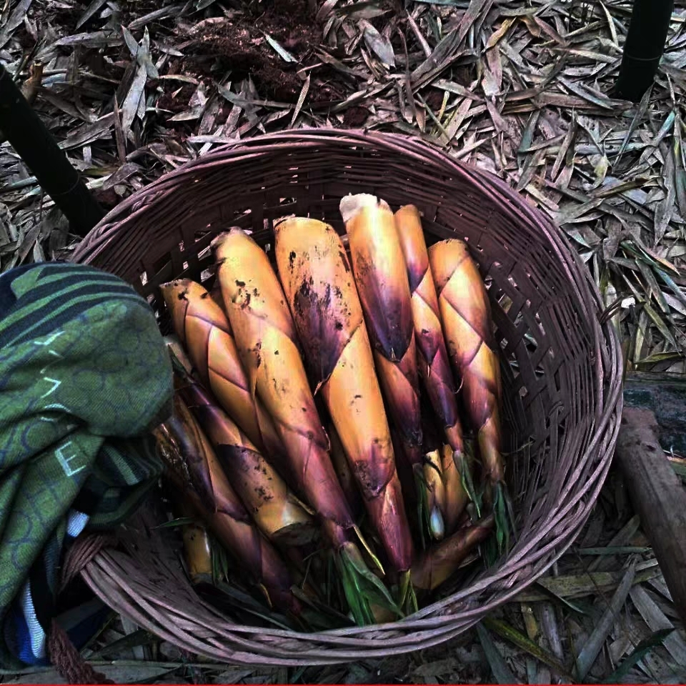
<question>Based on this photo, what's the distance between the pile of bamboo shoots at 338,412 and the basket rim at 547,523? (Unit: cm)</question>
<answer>21.9 cm</answer>
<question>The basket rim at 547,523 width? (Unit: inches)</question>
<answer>19.0 in</answer>
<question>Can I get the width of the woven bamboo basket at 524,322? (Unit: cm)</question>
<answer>47.7 cm</answer>
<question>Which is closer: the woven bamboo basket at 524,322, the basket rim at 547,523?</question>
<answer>the basket rim</answer>
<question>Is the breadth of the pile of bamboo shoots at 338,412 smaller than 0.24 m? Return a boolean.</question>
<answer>false</answer>
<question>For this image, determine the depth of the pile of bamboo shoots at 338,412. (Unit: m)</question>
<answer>0.884 m</answer>
